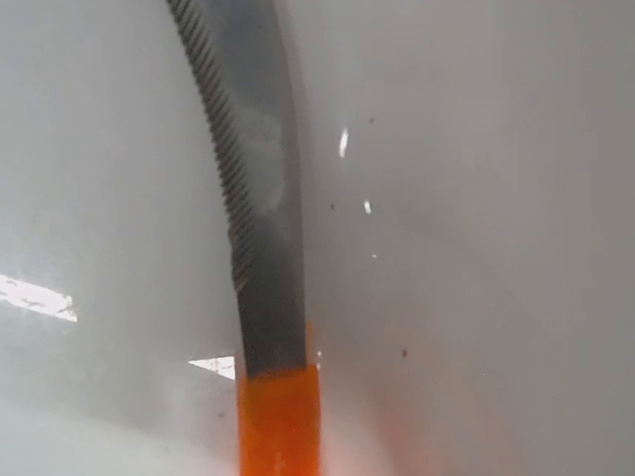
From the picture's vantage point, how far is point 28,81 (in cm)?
7.8

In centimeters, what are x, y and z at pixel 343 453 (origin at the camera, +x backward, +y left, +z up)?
(-12.2, -0.5, -4.3)

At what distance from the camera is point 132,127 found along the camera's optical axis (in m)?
0.085

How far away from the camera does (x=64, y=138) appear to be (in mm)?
82

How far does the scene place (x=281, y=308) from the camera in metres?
0.106

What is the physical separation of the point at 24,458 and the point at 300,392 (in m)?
0.058

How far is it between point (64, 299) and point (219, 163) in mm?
37

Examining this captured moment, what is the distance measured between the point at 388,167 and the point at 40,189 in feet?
0.195

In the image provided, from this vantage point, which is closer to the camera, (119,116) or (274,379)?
(119,116)

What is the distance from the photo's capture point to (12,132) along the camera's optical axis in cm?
8.0

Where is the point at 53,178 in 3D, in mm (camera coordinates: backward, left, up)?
(-85, 44, 9)

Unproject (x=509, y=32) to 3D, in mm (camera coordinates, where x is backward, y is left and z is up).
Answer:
(-91, -29, 30)

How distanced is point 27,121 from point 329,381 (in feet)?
0.243

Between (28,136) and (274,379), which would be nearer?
(28,136)

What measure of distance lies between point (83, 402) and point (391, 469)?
0.224 ft

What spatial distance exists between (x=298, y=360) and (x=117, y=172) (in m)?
0.050

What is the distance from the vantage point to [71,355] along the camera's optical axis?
9.9 cm

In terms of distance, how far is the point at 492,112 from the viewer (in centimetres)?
9.6

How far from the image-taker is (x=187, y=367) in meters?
0.107

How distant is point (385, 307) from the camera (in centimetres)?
11.1
